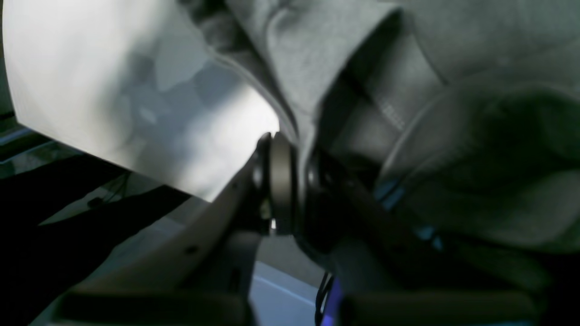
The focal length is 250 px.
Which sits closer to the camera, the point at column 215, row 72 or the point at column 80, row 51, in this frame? The point at column 215, row 72.
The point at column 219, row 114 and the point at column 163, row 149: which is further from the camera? The point at column 163, row 149.
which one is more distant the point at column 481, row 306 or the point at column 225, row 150 The point at column 225, row 150.
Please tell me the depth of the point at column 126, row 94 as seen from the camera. About 25 centimeters.
